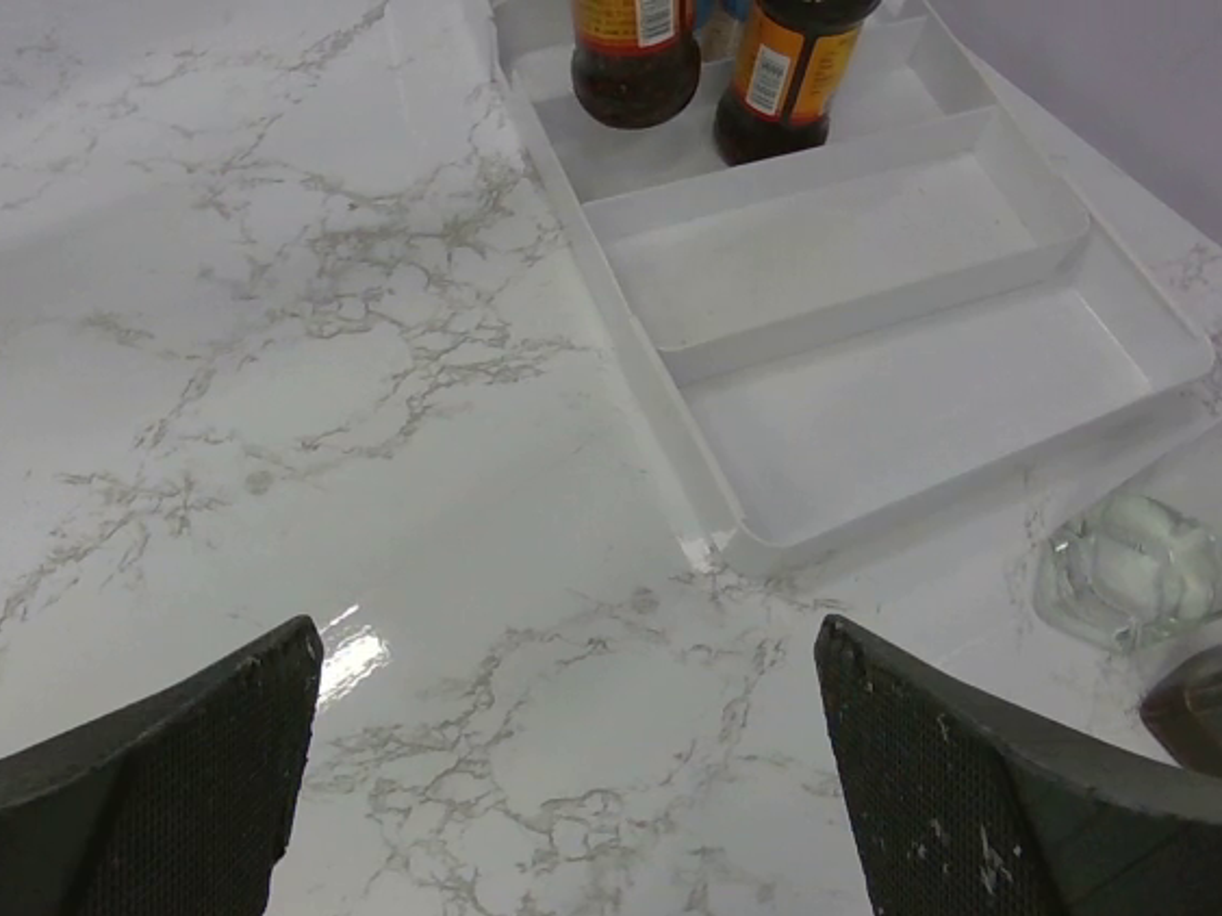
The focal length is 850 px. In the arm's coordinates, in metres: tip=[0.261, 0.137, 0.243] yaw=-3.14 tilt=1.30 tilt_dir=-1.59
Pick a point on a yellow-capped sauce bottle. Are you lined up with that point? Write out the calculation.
Yellow-capped sauce bottle: at (799, 42)
Going straight down, the gripper lands at: (536, 804)
Error right in the picture: about 0.123 m
Error up in the picture: about 0.346 m
Picture right, in the arm's axes = (cos(yaw), sin(yaw)) = (cos(-3.14), sin(-3.14)) = (-1.000, -0.002)
Picture up, in the arm's axes = (-sin(yaw), cos(yaw)) = (0.002, -1.000)
Move = error right * picture right + error up * picture up = 0.123 * (-1.000, -0.002) + 0.346 * (0.002, -1.000) = (-0.122, -0.346) m
Goal = tip + move = (0.261, 0.137) + (-0.122, -0.346) = (0.139, -0.209) m
Length of the move = sqrt((-0.122)^2 + (-0.346)^2) = 0.367 m
Lined up (within 0.02 m)? 0.367 >= 0.02, so no
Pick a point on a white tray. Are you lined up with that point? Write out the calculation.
White tray: at (862, 320)
Going straight down, the gripper lands at: (536, 804)
Error right in the picture: about 0.167 m
Error up in the picture: about 0.241 m
Picture right, in the arm's axes = (cos(yaw), sin(yaw)) = (cos(-3.14), sin(-3.14)) = (-1.000, -0.002)
Picture up, in the arm's axes = (-sin(yaw), cos(yaw)) = (0.002, -1.000)
Move = error right * picture right + error up * picture up = 0.167 * (-1.000, -0.002) + 0.241 * (0.002, -1.000) = (-0.167, -0.241) m
Goal = tip + move = (0.261, 0.137) + (-0.167, -0.241) = (0.094, -0.104) m
Length of the move = sqrt((-0.167)^2 + (-0.241)^2) = 0.293 m
Lined up (within 0.02 m)? 0.293 >= 0.02, so no
